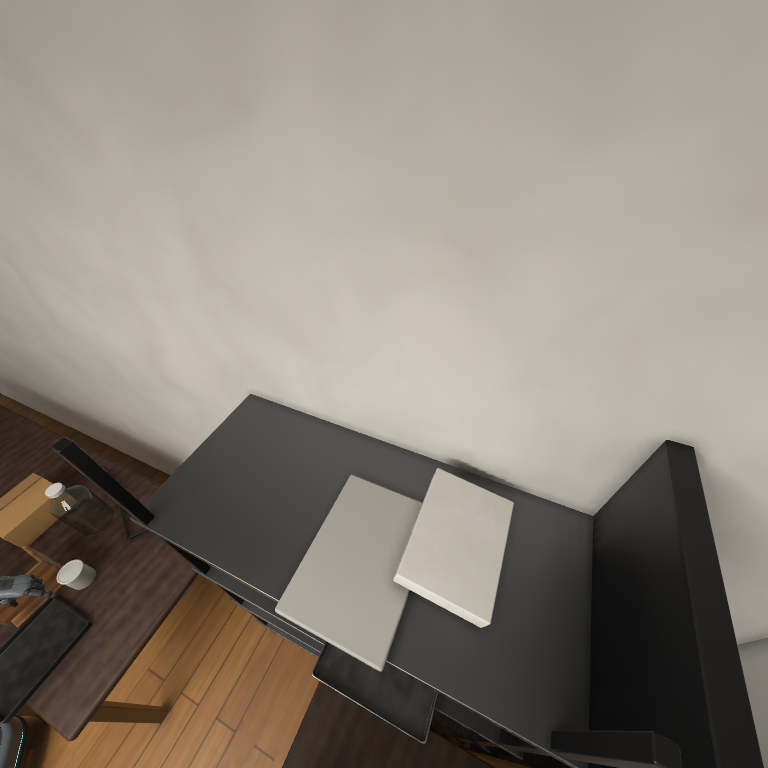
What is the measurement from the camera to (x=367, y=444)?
113.5 cm

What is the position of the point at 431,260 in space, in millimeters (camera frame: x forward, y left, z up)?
(658, -90, 233)

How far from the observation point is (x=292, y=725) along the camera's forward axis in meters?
1.74

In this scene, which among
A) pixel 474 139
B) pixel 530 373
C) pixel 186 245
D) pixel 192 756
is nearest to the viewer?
pixel 474 139

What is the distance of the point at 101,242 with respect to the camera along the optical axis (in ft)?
3.46

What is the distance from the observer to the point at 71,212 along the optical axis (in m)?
1.02

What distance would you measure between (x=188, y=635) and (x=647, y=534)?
7.916 ft

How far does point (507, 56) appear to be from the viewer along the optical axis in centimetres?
43.6

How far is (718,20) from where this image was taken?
35.7cm

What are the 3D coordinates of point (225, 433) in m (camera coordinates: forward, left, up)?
(1.173, 0.534, -0.167)

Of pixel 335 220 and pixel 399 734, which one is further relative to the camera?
pixel 399 734

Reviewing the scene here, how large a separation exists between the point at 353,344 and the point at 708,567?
784 millimetres

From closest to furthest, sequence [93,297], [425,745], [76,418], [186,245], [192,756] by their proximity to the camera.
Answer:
1. [186,245]
2. [425,745]
3. [93,297]
4. [192,756]
5. [76,418]

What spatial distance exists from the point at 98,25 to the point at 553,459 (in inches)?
50.31

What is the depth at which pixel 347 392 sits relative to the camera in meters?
1.05

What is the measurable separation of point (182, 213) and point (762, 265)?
109.2 centimetres

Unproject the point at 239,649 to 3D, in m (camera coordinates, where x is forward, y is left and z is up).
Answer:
(1.960, 0.814, -1.496)

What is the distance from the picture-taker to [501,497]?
932mm

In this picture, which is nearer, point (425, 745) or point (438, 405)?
point (438, 405)

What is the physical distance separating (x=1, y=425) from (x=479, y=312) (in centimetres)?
296.1

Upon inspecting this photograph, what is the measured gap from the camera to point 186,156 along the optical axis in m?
0.73

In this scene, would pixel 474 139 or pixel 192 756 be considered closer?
pixel 474 139

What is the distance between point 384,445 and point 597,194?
848mm
